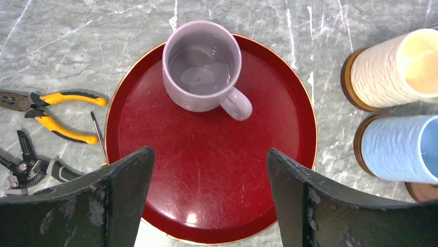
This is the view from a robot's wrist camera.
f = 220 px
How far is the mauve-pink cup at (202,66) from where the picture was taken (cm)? 33.6 cm.
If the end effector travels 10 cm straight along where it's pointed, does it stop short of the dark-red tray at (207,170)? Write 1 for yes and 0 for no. 0
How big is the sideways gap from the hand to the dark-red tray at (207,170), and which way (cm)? 1.2 cm to the left.
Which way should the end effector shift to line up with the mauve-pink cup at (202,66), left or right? Left.
